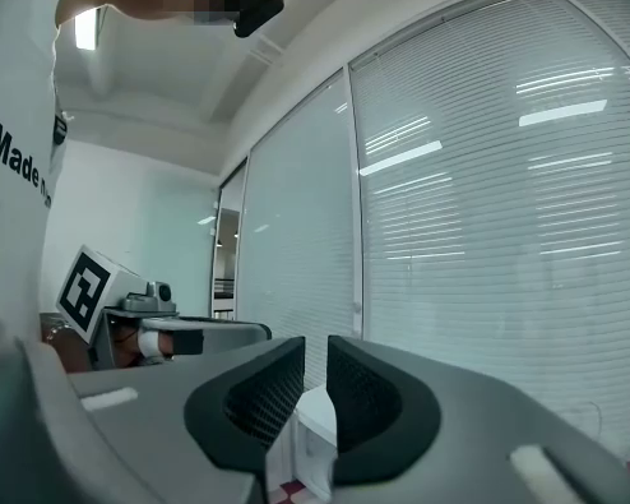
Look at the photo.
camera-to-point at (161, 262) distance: 2.14 m
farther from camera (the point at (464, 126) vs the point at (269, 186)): the point at (269, 186)
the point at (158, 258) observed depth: 2.12 m
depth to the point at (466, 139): 0.48 m
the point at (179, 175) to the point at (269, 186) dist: 1.89 m
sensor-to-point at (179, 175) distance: 2.29 m
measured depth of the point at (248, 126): 2.02 m
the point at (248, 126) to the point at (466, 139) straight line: 2.33 m
